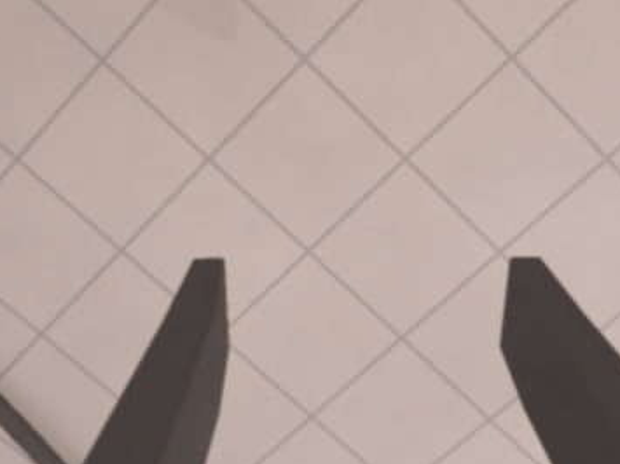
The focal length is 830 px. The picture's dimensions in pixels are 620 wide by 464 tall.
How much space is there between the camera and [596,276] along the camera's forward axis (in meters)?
0.218

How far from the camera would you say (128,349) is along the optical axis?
234mm

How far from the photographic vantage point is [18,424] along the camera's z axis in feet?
0.783

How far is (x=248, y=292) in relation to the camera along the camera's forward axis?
226mm

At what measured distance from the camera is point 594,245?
216 millimetres

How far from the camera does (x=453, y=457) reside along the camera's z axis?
239 mm

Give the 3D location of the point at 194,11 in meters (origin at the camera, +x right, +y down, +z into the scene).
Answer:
(-0.028, -0.054, 0.203)

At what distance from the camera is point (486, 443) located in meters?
0.237

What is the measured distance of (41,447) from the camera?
0.241 m

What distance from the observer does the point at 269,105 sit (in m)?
0.209
